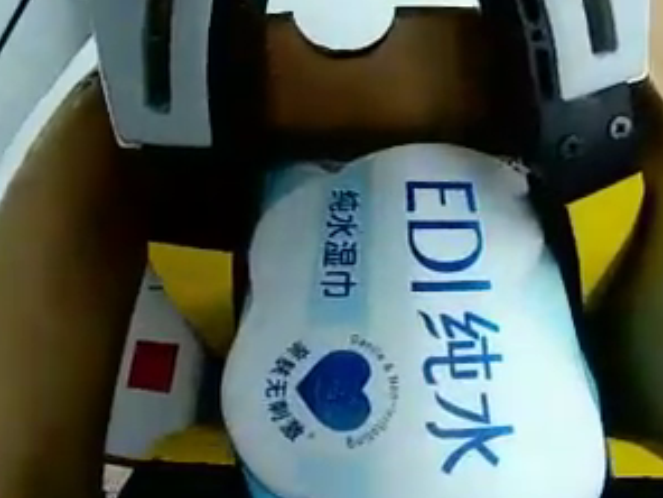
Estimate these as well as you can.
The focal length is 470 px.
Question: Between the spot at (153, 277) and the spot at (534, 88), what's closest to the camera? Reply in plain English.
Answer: The spot at (534, 88) is nearer.

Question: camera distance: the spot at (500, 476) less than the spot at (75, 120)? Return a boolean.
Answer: true

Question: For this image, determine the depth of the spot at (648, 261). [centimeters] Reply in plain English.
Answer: Close to 8.9 cm.

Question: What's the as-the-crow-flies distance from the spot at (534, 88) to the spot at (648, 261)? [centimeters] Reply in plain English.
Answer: That's roughly 4.9 cm.

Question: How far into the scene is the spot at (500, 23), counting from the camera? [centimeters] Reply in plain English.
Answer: Depth: 7.8 cm.

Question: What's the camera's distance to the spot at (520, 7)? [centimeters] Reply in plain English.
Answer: Somewhere near 7.1 cm.

